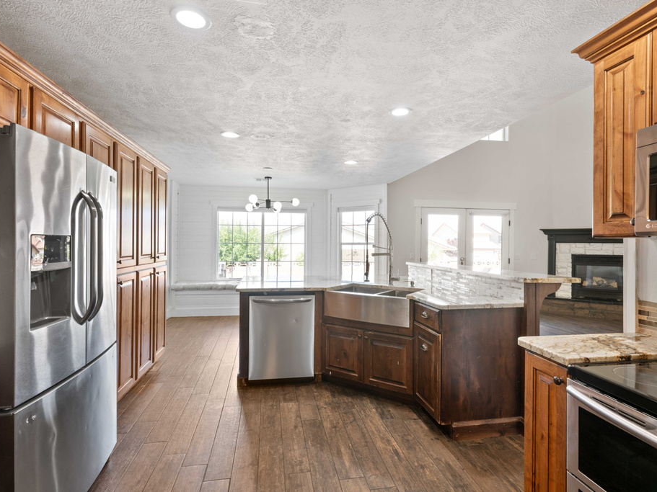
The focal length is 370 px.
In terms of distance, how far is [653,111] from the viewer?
1401mm

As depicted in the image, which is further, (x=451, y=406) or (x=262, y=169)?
(x=262, y=169)

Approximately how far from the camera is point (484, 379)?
251 cm

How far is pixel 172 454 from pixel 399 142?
3.27 metres

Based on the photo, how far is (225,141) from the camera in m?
3.88

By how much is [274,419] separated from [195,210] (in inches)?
195

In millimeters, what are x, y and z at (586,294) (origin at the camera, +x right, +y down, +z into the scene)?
(4731, 898, 6736)

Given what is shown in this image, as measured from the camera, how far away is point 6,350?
4.66ft

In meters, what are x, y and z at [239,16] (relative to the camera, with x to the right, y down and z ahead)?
(-0.40, -1.05, 1.71)

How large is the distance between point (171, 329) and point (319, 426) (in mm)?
3756

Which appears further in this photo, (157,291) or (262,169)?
(262,169)

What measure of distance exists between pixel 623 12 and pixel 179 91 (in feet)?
8.34

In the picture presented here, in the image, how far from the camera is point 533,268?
7288 mm

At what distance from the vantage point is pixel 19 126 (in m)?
1.45

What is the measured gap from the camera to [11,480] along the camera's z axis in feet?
4.63

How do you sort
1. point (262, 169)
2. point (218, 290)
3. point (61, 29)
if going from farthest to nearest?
point (218, 290)
point (262, 169)
point (61, 29)

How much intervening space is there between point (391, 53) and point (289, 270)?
5500 mm

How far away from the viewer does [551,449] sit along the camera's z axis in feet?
4.96

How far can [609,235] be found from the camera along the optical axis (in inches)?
63.3

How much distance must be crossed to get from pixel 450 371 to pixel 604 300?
581 centimetres

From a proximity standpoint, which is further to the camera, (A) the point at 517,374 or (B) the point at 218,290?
(B) the point at 218,290

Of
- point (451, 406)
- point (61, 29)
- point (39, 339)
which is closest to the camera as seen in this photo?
point (39, 339)

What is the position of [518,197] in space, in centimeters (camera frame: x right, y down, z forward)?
(373, -95, 723)
